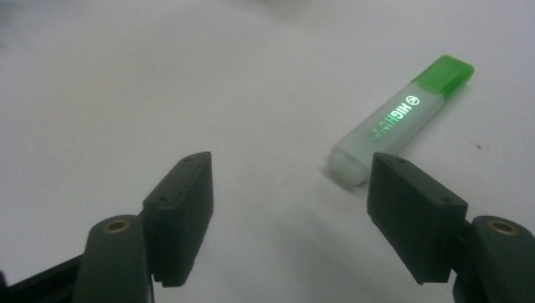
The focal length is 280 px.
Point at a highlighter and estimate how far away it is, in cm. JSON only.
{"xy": [396, 123], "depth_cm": 15.9}
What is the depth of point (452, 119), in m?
0.172
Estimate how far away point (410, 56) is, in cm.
20.8
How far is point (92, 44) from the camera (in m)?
0.237
